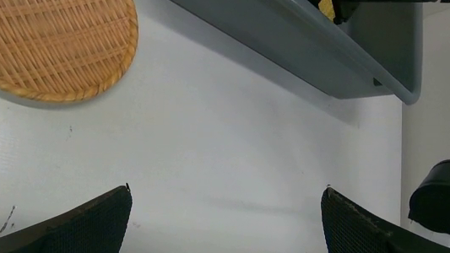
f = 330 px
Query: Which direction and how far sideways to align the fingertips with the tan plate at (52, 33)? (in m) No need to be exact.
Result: left by 0.17
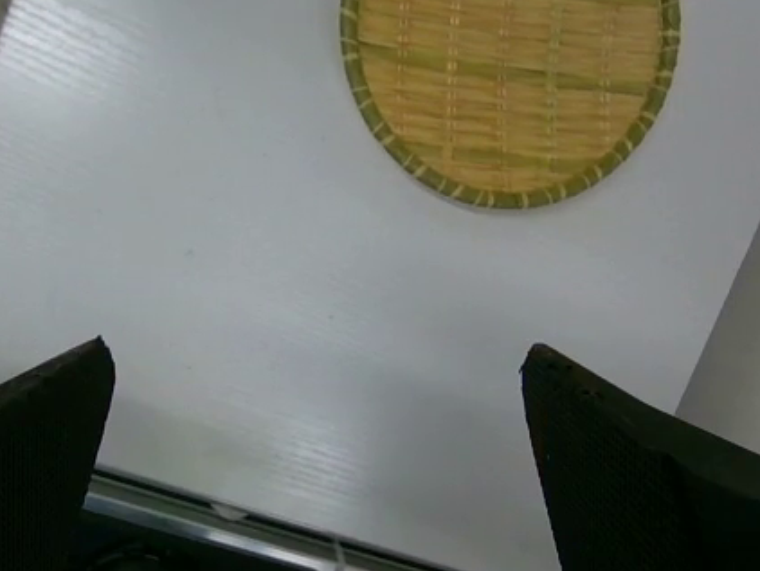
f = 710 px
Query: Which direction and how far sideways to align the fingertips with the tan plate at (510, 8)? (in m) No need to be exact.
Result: right by 0.09
